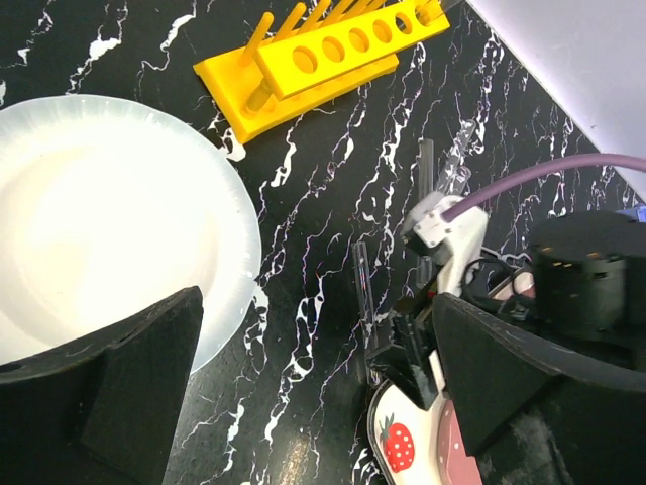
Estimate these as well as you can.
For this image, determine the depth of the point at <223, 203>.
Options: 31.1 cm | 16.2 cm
31.1 cm
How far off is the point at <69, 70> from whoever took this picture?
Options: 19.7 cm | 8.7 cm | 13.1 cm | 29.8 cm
29.8 cm
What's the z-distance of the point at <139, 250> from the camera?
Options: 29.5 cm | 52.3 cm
29.5 cm
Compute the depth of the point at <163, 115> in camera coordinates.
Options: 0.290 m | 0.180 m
0.290 m
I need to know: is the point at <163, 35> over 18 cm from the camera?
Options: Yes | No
Yes
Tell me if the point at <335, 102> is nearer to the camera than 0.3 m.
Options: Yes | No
No
